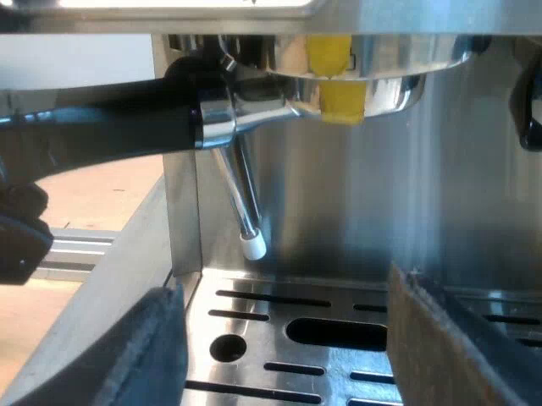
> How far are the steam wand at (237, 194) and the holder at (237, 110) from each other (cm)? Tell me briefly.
Straight line: 9.8 cm.
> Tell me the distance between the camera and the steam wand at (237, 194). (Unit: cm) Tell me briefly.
Maybe 27.5 cm.
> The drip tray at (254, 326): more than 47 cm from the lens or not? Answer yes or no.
no
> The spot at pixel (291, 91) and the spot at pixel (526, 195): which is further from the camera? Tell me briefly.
The farther one is the spot at pixel (526, 195).
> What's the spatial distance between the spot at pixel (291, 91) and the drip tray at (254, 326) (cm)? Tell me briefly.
About 14.1 cm.
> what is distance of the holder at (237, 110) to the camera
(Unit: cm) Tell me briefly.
Its depth is about 18.1 cm.
